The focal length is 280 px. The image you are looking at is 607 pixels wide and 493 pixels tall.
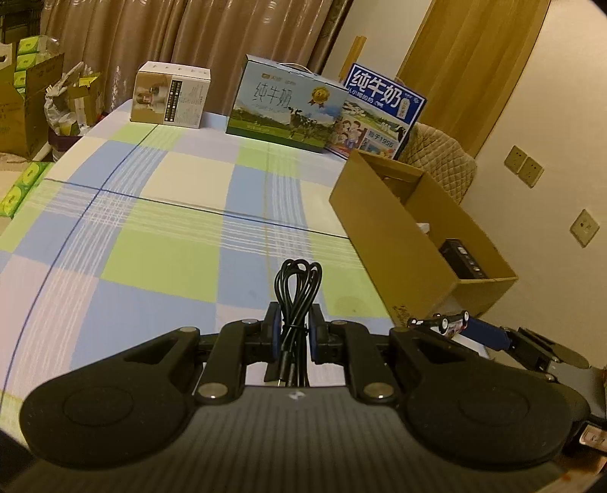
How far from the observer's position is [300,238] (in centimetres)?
46.3

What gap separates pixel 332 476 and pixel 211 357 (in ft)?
0.16

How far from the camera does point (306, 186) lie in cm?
60.1

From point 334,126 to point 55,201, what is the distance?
708mm

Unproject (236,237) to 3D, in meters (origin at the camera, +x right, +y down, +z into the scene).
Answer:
(-0.089, -0.005, 0.411)

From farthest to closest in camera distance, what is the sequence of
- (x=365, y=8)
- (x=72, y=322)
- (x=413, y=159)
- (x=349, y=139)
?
(x=365, y=8) > (x=413, y=159) > (x=349, y=139) > (x=72, y=322)

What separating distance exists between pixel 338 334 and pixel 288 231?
371 mm

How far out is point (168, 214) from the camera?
1.287 feet

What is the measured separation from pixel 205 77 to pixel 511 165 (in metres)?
1.03

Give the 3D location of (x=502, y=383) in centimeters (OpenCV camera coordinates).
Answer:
(5.2, 3.6, 5.1)

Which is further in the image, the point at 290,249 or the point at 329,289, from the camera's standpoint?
the point at 290,249

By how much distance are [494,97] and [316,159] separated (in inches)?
30.28

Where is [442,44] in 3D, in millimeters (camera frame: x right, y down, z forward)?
(456, -616, 639)

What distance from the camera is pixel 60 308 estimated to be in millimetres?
221

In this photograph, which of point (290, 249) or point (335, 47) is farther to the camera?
point (335, 47)

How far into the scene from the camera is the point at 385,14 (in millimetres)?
785

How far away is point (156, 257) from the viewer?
1.080ft

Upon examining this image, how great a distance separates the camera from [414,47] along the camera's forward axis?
0.65 m

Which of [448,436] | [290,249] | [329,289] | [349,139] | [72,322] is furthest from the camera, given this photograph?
[349,139]

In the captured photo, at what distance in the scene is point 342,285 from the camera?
41.3cm

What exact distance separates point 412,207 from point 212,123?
0.55 meters

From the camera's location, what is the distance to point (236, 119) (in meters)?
0.64

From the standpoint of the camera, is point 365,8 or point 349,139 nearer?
point 349,139
